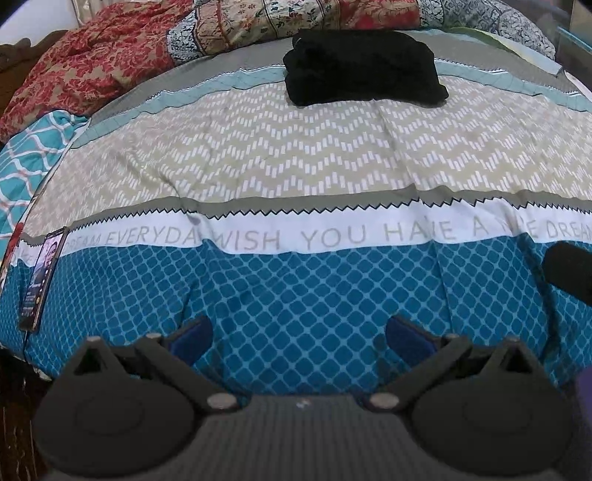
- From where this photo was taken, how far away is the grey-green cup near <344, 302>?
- I'd need a view that shows the grey-green cup, and this one doesn't.
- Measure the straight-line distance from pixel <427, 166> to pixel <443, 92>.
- Roughly 160 mm.
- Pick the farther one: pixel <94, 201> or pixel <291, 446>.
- pixel <94, 201>
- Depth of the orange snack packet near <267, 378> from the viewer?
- No orange snack packet in view, so I can't say.
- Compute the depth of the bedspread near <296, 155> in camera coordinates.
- Estimated at 277 mm.
